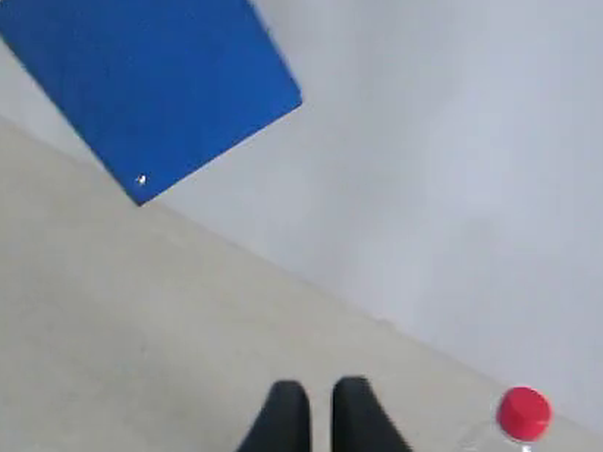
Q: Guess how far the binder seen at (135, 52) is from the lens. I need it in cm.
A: 49.1 cm
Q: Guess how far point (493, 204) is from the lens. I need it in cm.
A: 70.0 cm
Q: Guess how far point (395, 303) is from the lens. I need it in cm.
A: 82.6 cm
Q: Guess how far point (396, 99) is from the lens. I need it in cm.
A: 70.2 cm
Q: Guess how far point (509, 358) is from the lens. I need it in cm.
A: 77.7 cm
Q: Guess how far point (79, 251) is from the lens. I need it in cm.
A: 85.4 cm
